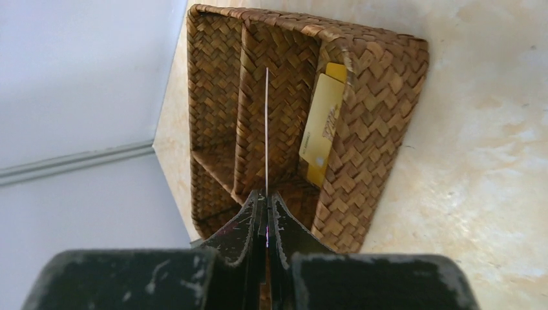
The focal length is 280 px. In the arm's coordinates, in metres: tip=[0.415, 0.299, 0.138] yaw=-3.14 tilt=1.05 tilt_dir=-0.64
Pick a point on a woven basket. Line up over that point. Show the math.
Woven basket: at (244, 40)
Going straight down, the gripper lands at: (389, 156)
Offset right in the picture ≈ -0.065 m
Offset up in the picture ≈ 0.081 m
Picture right, in the arm's axes = (cos(yaw), sin(yaw)) = (cos(-3.14), sin(-3.14)) = (-1.000, -0.002)
Picture up, in the arm's axes = (-sin(yaw), cos(yaw)) = (0.002, -1.000)
Move = offset right * picture right + offset up * picture up = -0.065 * (-1.000, -0.002) + 0.081 * (0.002, -1.000) = (0.065, -0.081) m
New position = tip + move = (0.415, 0.299) + (0.065, -0.081) = (0.480, 0.218) m
Length of the move = sqrt(0.065^2 + (-0.081)^2) = 0.104 m
Lined up already (within 0.02 m)? 0.104 >= 0.02, so no
